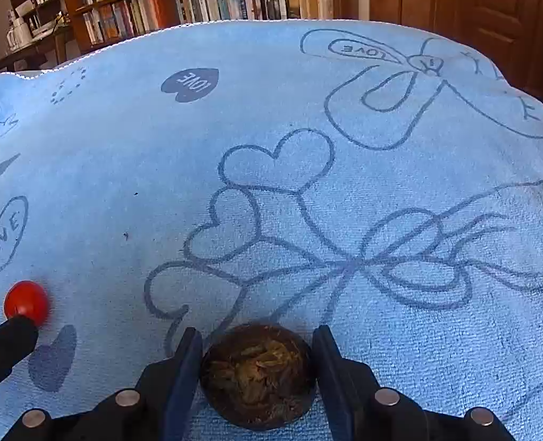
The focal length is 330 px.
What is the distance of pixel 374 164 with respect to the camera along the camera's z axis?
19.8cm

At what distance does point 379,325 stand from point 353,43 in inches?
13.39

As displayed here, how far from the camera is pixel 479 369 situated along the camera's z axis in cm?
10.9

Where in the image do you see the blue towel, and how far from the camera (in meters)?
(313, 199), 0.182 meters

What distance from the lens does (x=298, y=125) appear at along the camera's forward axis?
0.231m

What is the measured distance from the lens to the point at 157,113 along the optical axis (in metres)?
0.270

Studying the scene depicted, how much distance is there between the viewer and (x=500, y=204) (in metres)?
0.170

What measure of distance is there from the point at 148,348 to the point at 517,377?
0.551ft

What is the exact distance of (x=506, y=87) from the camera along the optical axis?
0.881 feet

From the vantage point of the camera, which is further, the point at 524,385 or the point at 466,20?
the point at 466,20

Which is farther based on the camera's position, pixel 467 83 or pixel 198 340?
pixel 467 83

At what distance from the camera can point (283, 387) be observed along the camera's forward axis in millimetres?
98

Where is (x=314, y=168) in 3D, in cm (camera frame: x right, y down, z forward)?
(2.6, -3.2, 19.9)

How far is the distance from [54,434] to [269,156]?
18.8 centimetres

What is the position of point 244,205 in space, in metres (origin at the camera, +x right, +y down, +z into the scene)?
(-0.015, -0.008, 0.184)

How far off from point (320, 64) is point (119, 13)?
168.5 centimetres

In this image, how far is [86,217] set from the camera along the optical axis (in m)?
0.190

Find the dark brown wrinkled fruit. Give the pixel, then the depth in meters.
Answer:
(259,382), 0.097 meters

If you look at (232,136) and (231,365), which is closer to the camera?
(231,365)
